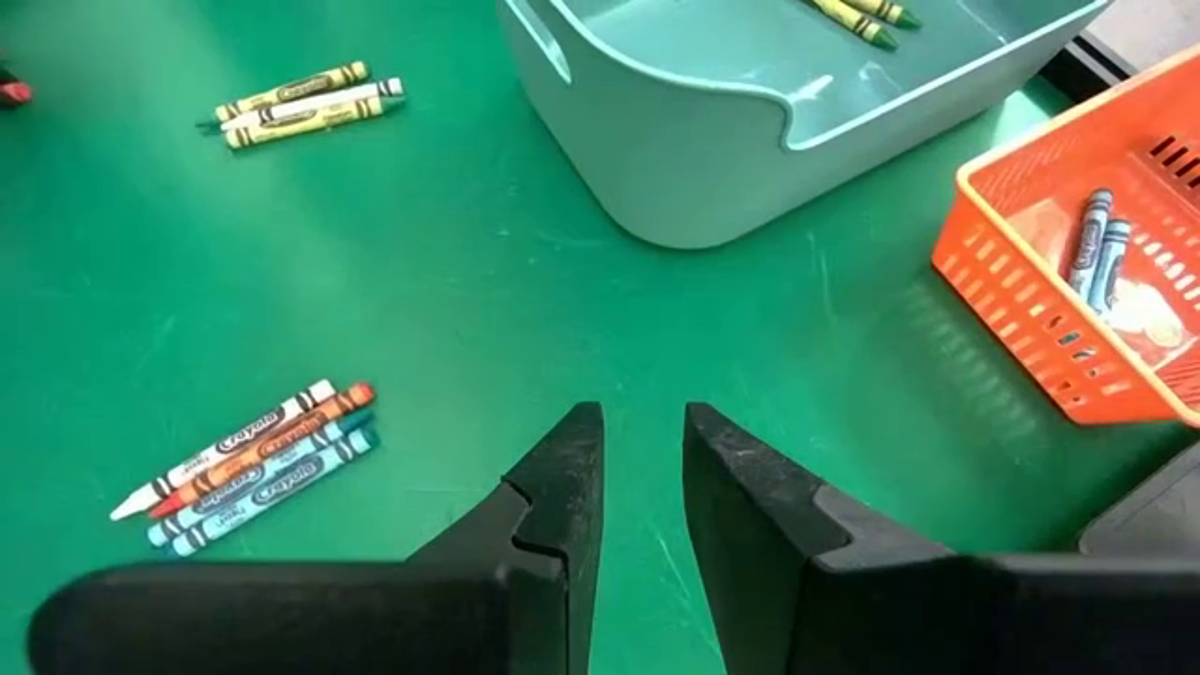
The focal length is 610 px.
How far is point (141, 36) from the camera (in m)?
0.343
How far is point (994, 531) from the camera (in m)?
0.227
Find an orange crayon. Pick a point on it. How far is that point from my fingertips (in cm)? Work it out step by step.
Where the fingertips would meet: pixel (656, 436), depth ≈ 10.9 cm
Orange crayon: pixel (347, 402), depth ≈ 24.6 cm
Forward = object depth − fingertip depth = 24.6 − 10.9 = 13.7 cm
Right of the fingertips ≈ -11.1 cm
Down from the fingertips ≈ 1.0 cm
Distance = √(forward² + right² + down²) = √(13.7² + (-11.1)² + 1.0²) = 17.7 cm
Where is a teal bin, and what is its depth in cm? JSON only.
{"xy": [719, 104], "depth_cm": 16.8}
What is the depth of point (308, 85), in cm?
31.7
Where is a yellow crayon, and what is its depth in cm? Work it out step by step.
Position in the image: (347, 111)
Edges: (228, 140), (393, 100)
Span in the image = √((393 − 228)² + (140 − 100)²) = 170 px
Real span ≈ 8.4 cm
Depth = focal length × real span ÷ span in the image = 610 × 8.4 ÷ 170 = 30.1 cm
